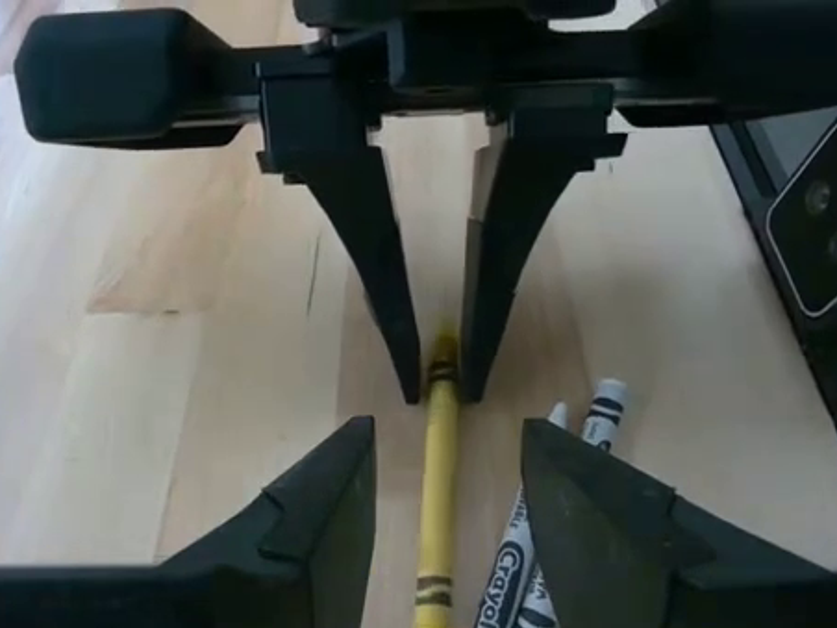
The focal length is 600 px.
Is the gripper located left or right of the white crayon at pixel (515, 549) in the camera view?
left
How should the white crayon at pixel (515, 549) be displaced, using the camera's left/right, up/down and forward/back directions, so that it sits where the yellow crayon at pixel (434, 582) is?
left 2.0 cm, down 0.7 cm, back 0.3 cm
